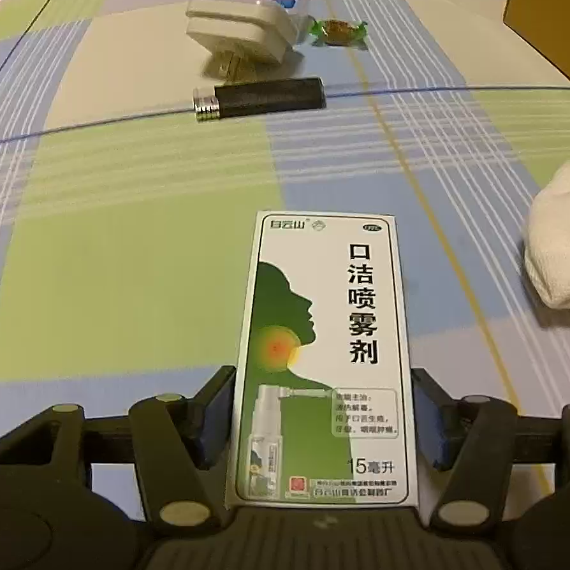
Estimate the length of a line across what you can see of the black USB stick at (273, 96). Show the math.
True span: about 8.0 cm
Edges: (194, 105), (325, 91)
Span in the image = sqrt((325 - 194)^2 + (105 - 91)^2) = 132 px
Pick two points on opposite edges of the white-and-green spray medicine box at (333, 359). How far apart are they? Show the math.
True span: about 5.0 cm
Edges: (238, 358), (409, 361)
Span in the image = sqrt((409 - 238)^2 + (361 - 358)^2) = 171 px
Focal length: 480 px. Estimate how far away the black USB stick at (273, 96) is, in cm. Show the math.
Depth = focal length * true span / span in the image = 480 * 8.0 / 132 = 29.1 cm
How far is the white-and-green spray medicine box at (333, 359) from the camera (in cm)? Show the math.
Depth = focal length * true span / span in the image = 480 * 5.0 / 171 = 14.0 cm
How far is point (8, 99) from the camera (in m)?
0.280
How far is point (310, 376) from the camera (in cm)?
13.3
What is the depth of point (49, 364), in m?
0.170
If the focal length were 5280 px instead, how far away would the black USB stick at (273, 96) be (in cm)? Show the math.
Depth = focal length * true span / span in the image = 5280 * 8.0 / 132 = 320.0 cm
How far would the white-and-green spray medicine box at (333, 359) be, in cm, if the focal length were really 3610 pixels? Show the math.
Depth = focal length * true span / span in the image = 3610 * 5.0 / 171 = 105.6 cm
